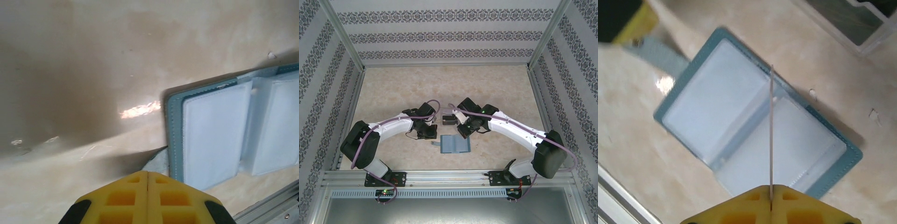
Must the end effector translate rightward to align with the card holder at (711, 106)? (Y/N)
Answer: N.
